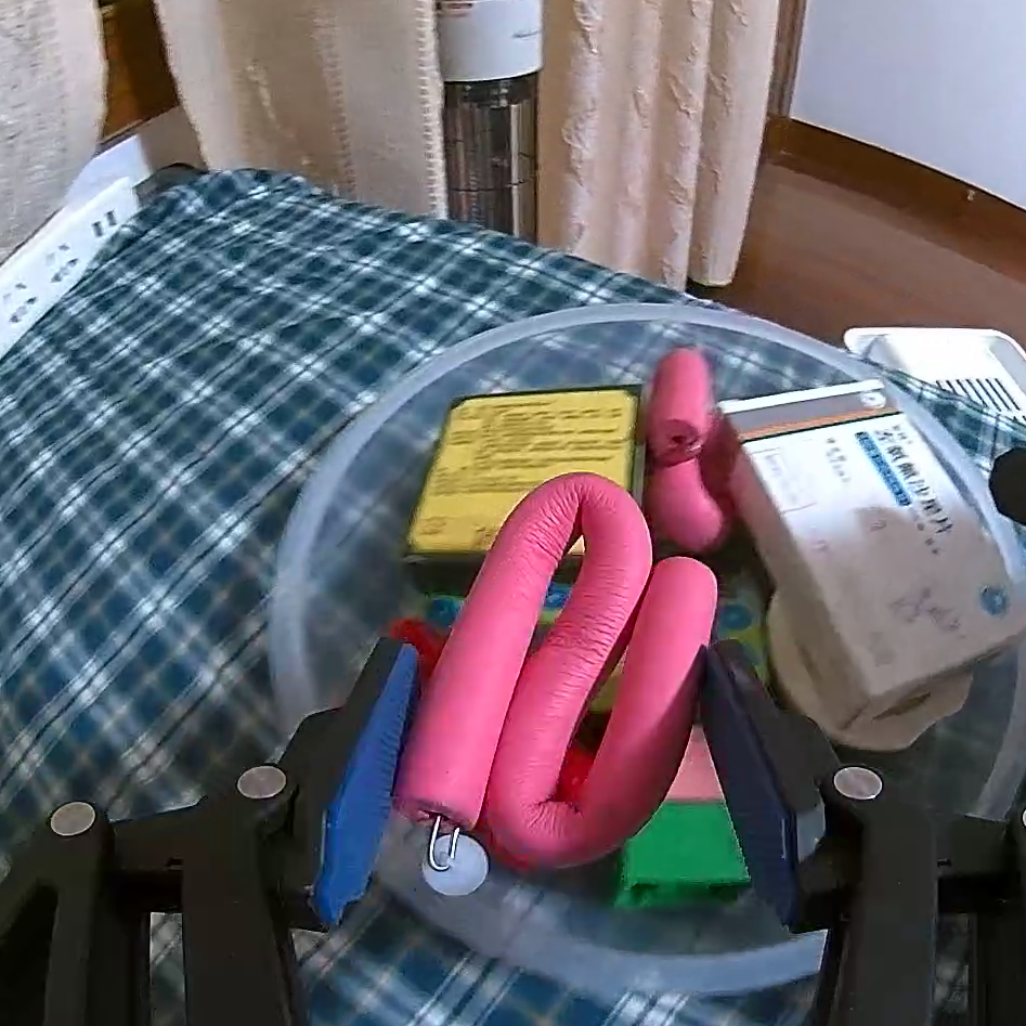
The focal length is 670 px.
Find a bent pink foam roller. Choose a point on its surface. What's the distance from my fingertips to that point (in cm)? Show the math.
Where the fingertips would meet: at (555, 652), depth ~ 13.1 cm
Bent pink foam roller: at (556, 645), depth ~ 11.6 cm
Ahead = object depth - fingertip depth = 11.6 - 13.1 = -1.5 cm
Right of the fingertips ~ 0.0 cm
Down from the fingertips ~ -0.5 cm
Distance = sqrt(ahead**2 + right**2 + down**2) = sqrt((-1.5)**2 + 0.0**2 + (-0.5)**2) = 1.6 cm
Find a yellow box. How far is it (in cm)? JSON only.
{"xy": [523, 460], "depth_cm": 19.3}
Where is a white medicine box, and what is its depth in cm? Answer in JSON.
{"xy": [870, 547], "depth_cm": 16.5}
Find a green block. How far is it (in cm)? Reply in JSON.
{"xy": [680, 861], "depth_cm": 12.4}
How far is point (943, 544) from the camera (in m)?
0.165
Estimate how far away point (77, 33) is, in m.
0.250
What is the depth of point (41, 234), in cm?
30.9
